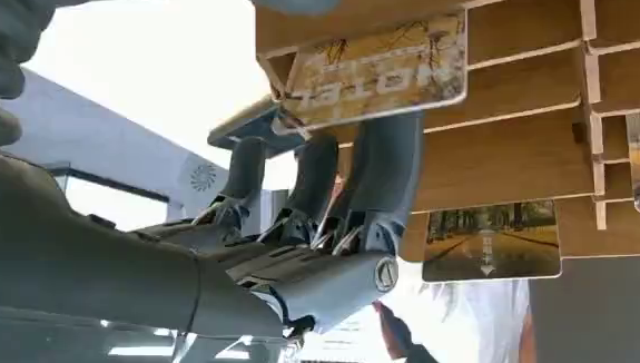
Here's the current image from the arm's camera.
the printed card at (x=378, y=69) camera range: 13 centimetres.
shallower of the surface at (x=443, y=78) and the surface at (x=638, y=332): The surface at (x=443, y=78).
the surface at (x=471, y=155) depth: 21 centimetres.
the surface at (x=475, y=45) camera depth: 15 centimetres.
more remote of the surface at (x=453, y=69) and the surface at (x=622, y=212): The surface at (x=622, y=212).
